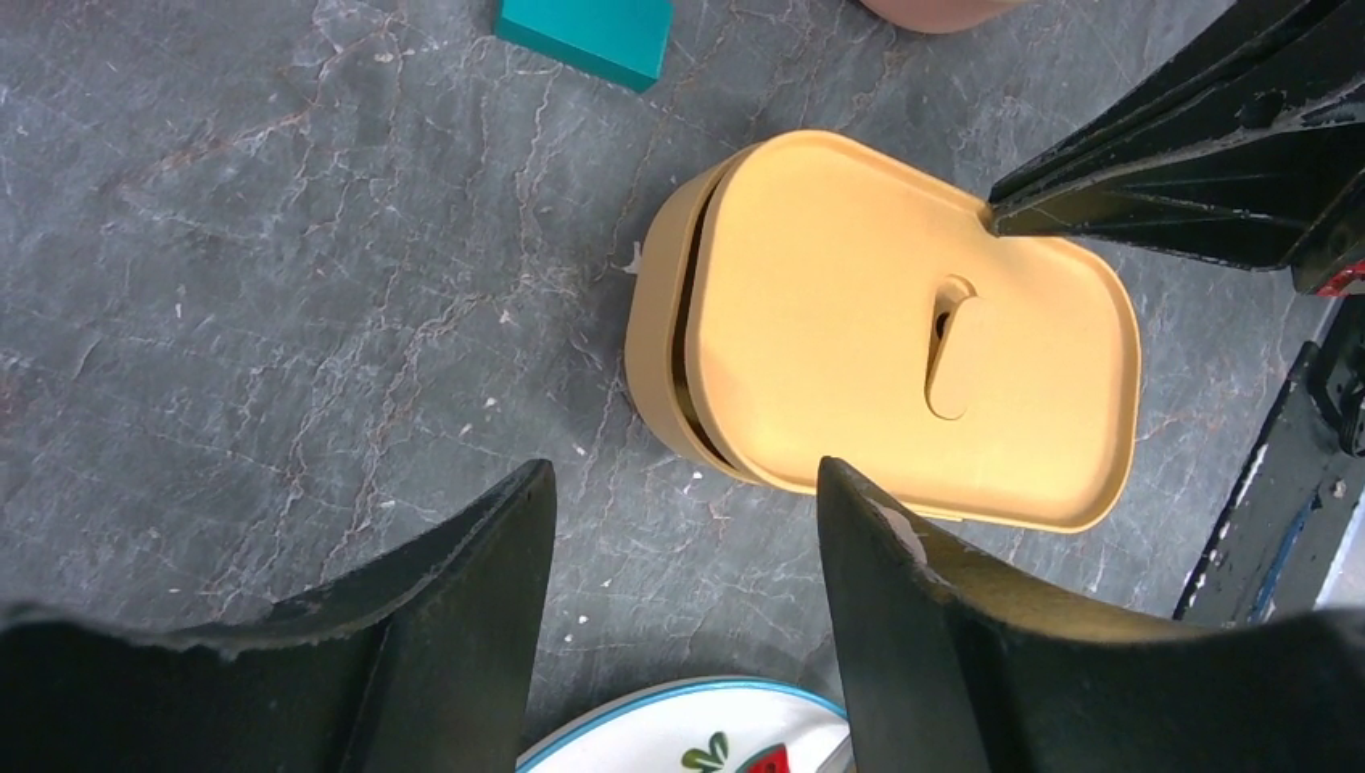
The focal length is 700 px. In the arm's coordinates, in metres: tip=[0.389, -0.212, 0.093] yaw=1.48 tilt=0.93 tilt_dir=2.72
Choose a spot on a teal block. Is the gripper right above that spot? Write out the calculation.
Teal block: pixel (604, 36)
Where the gripper would land: (585, 442)
Error right in the image: about 0.003 m
Error up in the image: about 0.123 m
Image right, in the arm's axes = (cos(yaw), sin(yaw)) = (cos(1.48), sin(1.48)) = (0.091, 0.996)
Image up, in the arm's axes = (-sin(yaw), cos(yaw)) = (-0.996, 0.091)
Move = error right * image right + error up * image up = 0.003 * (0.091, 0.996) + 0.123 * (-0.996, 0.091) = (-0.122, 0.014) m
Target = tip + move = (0.389, -0.212) + (-0.122, 0.014) = (0.267, -0.198) m
Length of the move = sqrt((-0.122)^2 + 0.014^2) = 0.123 m
Lined up (within 0.02 m)? 0.123 >= 0.02, so no
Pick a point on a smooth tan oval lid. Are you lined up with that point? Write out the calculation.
Smooth tan oval lid: pixel (911, 345)
Where the gripper would land: (585, 442)
Error right in the image: about 0.090 m
Error up in the image: about 0.030 m
Image right, in the arm's axes = (cos(yaw), sin(yaw)) = (cos(1.48), sin(1.48)) = (0.091, 0.996)
Image up, in the arm's axes = (-sin(yaw), cos(yaw)) = (-0.996, 0.091)
Move = error right * image right + error up * image up = 0.090 * (0.091, 0.996) + 0.030 * (-0.996, 0.091) = (-0.022, 0.092) m
Target = tip + move = (0.389, -0.212) + (-0.022, 0.092) = (0.367, -0.120) m
Length of the move = sqrt((-0.022)^2 + 0.092^2) = 0.095 m
Lined up (within 0.02 m)? 0.095 >= 0.02, so no
